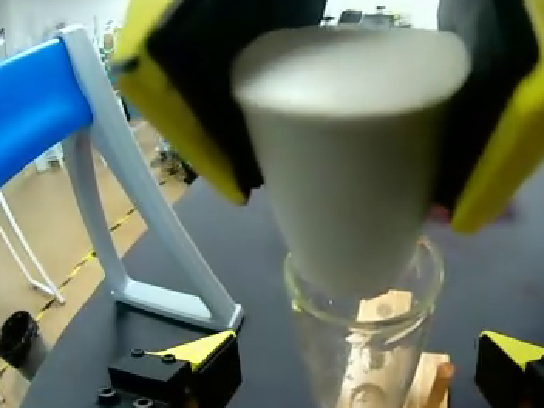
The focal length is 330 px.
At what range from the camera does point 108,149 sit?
204mm

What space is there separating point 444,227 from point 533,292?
13.2 cm

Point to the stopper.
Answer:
(348, 163)

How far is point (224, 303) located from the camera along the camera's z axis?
0.903 ft

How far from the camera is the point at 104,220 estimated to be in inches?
11.32

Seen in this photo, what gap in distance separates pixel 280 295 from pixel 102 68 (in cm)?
24.9

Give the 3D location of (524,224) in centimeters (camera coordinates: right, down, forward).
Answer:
(30.0, 2.4, 30.9)

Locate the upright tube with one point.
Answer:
(363,356)

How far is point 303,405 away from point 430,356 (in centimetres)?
10.2

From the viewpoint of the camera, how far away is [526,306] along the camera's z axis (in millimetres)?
222

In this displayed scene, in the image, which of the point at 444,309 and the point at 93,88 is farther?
the point at 444,309

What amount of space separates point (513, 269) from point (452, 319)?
0.325 feet

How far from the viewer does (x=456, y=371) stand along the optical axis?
199mm

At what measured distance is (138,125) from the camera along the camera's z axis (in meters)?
4.104

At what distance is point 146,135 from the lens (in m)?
3.664

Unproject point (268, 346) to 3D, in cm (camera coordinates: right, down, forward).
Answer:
(-0.8, 12.0, 26.1)

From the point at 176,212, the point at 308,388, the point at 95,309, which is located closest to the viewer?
the point at 308,388

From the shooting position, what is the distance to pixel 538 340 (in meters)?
0.189

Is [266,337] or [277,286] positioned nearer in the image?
[266,337]
